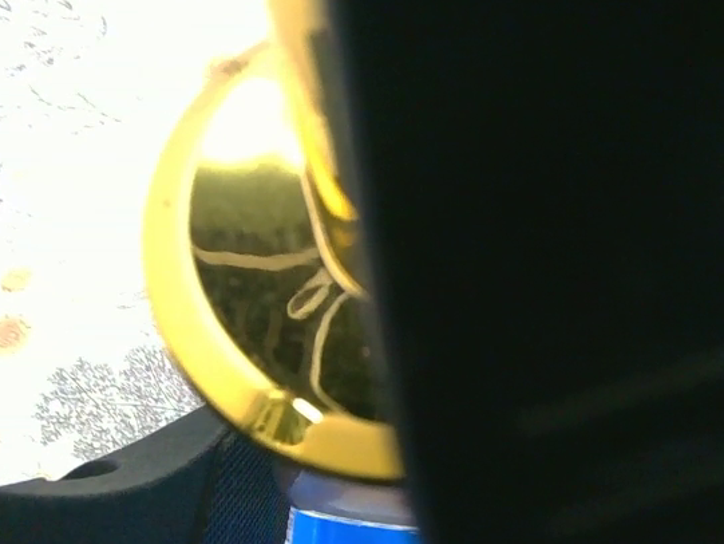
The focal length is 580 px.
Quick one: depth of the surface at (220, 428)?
around 9.5 cm
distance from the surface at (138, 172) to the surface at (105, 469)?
around 39.5 cm
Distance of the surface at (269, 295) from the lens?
around 8.7 cm
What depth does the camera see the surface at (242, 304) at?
around 8.8 cm
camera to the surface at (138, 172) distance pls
around 43.9 cm
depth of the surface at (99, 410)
around 38.7 cm
